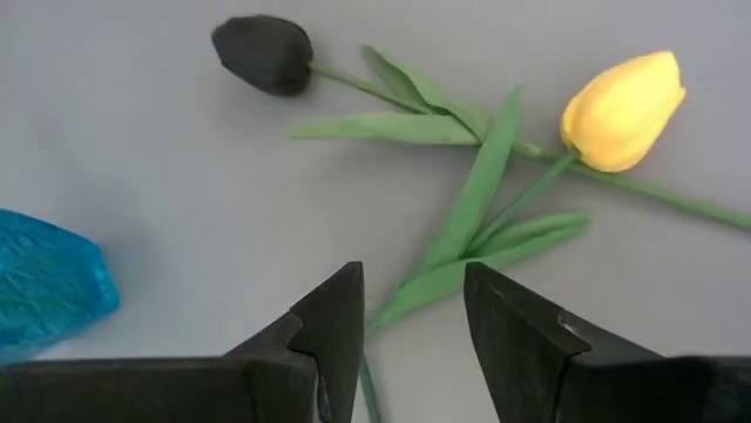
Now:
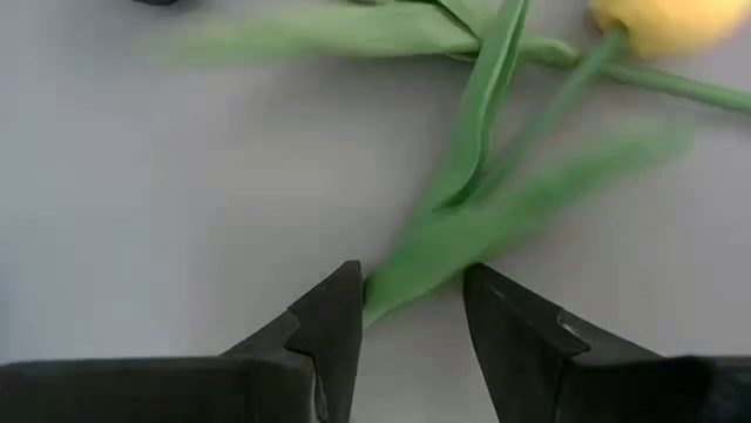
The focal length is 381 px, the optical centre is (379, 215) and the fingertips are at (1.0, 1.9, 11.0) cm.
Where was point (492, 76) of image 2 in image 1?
[490, 166]
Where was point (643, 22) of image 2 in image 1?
[590, 151]
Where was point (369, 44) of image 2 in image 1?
[409, 135]
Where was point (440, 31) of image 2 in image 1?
[455, 132]
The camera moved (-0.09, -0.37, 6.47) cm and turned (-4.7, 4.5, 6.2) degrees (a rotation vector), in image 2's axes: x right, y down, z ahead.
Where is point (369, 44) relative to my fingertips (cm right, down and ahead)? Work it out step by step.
Same point in image 1: (409, 135)
Lens distortion: small
Without the rotation = (409, 135) rotated by (4.7, -4.5, -6.2) degrees = (369, 101)
Disparity in y = 101 - 44 = 57 px
Pixels from centre = 101 - 215 = -114 px
Depth = (focal length * move down - pixels from centre * move ahead) / disparity = (381 * (-0.37) - (-114) * 6.47) / 57 = (-140.97 - (-737.58)) / 57 = 596.61 / 57 = 10.5 cm
Right of the camera = (x - centre x) * depth / focal length = (369 - 379) * 10.5 / 381 = -0.3 cm
Down from the camera = (y - centre y) * depth / focal length = (44 - 215) * 10.5 / 381 = -4.7 cm
Offset = (right, down, depth) - fingertips = (-0.3, -4.7, 10.5) - (1.0, 1.9, 11.0) = (-1.3, -6.6, -0.5) cm
Between the fingers? no
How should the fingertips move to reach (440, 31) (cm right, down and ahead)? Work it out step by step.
Same point in image 1: (455, 132)
Lens distortion: small
Without the rotation = (455, 132) rotated by (4.7, -4.5, -6.2) degrees = (415, 94)
Disparity in y = 94 - 31 = 63 px
Pixels from centre = 94 - 215 = -121 px
Depth = (focal length * move down - pixels from centre * move ahead) / disparity = (381 * (-0.37) - (-121) * 6.47) / 63 = (-140.97 - (-782.87)) / 63 = 641.9 / 63 = 10.2 cm
Right of the camera = (x - centre x) * depth / focal length = (440 - 379) * 10.2 / 381 = 1.6 cm
Down from the camera = (y - centre y) * depth / focal length = (31 - 215) * 10.2 / 381 = -4.9 cm
Offset = (right, down, depth) - fingertips = (1.6, -4.9, 10.2) - (1.0, 1.9, 11.0) = (0.6, -6.8, -0.8) cm
Between the fingers? no
